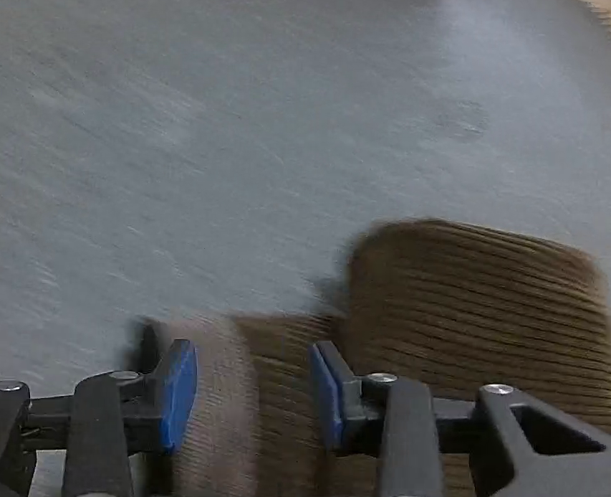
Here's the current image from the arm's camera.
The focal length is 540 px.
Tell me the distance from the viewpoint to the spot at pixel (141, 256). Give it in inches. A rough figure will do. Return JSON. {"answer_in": 13}
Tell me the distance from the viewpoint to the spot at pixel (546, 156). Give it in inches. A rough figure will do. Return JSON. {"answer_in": 26}
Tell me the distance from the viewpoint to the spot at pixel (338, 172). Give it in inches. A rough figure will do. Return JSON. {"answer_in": 18}
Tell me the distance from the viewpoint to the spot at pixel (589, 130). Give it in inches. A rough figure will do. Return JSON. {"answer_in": 31}
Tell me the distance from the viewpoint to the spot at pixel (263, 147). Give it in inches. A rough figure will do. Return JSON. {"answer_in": 17}
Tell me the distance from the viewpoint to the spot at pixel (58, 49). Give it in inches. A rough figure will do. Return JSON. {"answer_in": 15}
